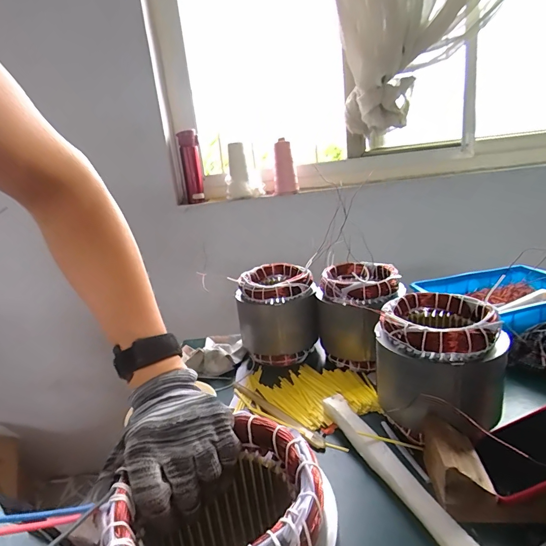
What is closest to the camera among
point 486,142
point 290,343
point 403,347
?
point 403,347

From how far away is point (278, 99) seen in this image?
127.8 centimetres

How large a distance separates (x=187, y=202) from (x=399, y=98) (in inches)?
27.48

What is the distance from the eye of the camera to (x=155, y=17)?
104.3cm

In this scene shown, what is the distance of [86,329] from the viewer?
52.33 inches

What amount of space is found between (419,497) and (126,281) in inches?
14.44

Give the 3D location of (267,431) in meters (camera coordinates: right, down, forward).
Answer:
(-0.004, 0.124, 0.288)

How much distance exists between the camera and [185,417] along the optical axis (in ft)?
0.909

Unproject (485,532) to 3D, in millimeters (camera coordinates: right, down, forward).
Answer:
(212, 258, 365)

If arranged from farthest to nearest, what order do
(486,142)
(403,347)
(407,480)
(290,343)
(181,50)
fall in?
(486,142)
(181,50)
(290,343)
(403,347)
(407,480)

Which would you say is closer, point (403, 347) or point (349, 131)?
point (403, 347)

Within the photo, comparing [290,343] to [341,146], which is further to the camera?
[341,146]

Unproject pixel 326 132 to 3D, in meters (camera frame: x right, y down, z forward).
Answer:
(0.176, -0.458, 1.199)

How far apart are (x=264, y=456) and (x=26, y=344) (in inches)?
51.64

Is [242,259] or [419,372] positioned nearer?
[419,372]

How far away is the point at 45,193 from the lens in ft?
0.991

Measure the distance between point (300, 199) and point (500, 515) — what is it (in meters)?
0.926

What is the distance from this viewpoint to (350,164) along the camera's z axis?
3.983 ft

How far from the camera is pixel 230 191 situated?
3.840ft

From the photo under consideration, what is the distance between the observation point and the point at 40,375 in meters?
1.290

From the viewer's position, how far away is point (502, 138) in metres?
1.263

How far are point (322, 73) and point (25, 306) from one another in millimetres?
1251

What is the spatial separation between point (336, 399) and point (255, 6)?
1177mm
